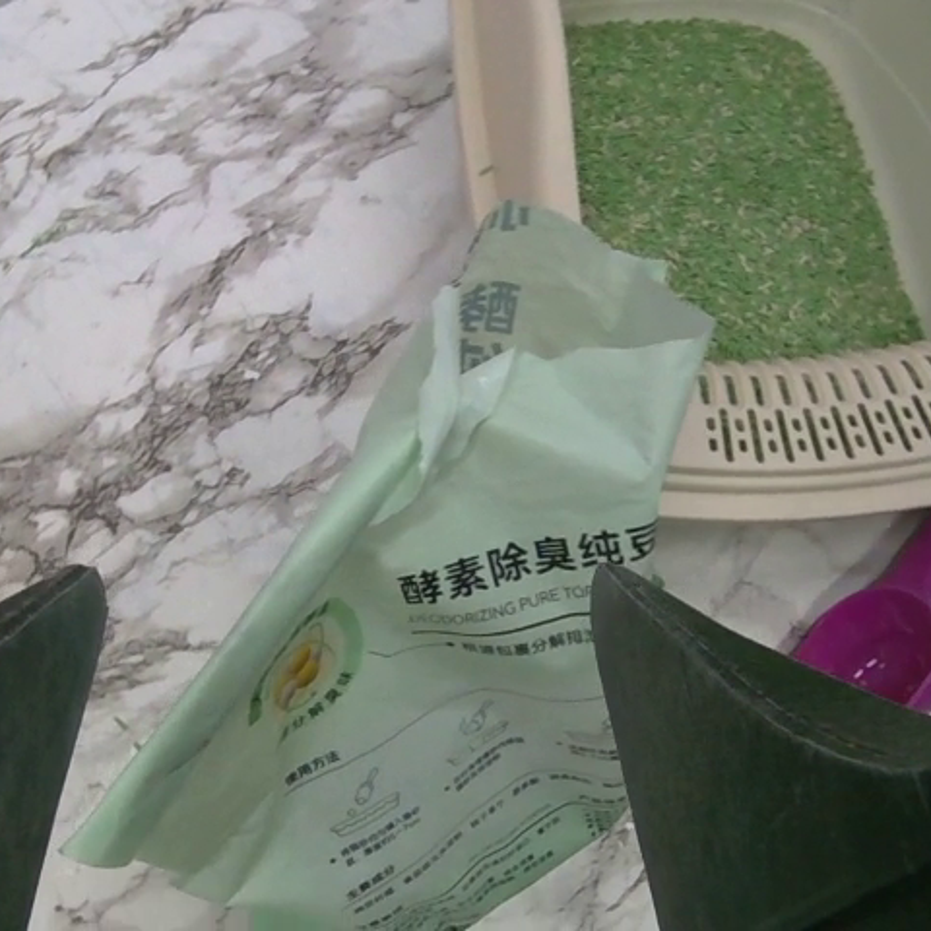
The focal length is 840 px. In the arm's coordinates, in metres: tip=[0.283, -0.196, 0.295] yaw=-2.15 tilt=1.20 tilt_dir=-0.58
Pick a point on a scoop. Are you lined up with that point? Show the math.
Scoop: at (877, 644)
Going straight down, the gripper lands at: (352, 654)
Gap right in the picture ≈ 0.255 m
Gap up in the picture ≈ 0.022 m
Picture right, in the arm's axes = (cos(yaw), sin(yaw)) = (cos(-2.15), sin(-2.15)) = (-0.547, -0.837)
Picture up, in the arm's axes = (-sin(yaw), cos(yaw)) = (0.837, -0.547)
Move = gap right * picture right + gap up * picture up = 0.255 * (-0.547, -0.837) + 0.022 * (0.837, -0.547) = (-0.121, -0.225) m
New position = tip + move = (0.283, -0.196) + (-0.121, -0.225) = (0.162, -0.421) m
Length of the move = sqrt((-0.121)^2 + (-0.225)^2) = 0.255 m
Lined up (within 0.02 m)? 0.255 >= 0.02, so no
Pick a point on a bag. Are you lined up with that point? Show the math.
Bag: at (369, 776)
Going straight down, the gripper lands at: (352, 654)
Gap right in the picture ≈ 0.006 m
Gap up in the picture ≈ -0.034 m
Picture right, in the arm's axes = (cos(yaw), sin(yaw)) = (cos(-2.15), sin(-2.15)) = (-0.547, -0.837)
Picture up, in the arm's axes = (-sin(yaw), cos(yaw)) = (0.837, -0.547)
Move = gap right * picture right + gap up * picture up = 0.006 * (-0.547, -0.837) + (-0.034) * (0.837, -0.547) = (-0.032, 0.014) m
New position = tip + move = (0.283, -0.196) + (-0.032, 0.014) = (0.251, -0.182) m
Length of the move = sqrt((-0.032)^2 + 0.014^2) = 0.035 m
Lined up (within 0.02 m)? 0.035 >= 0.02, so no
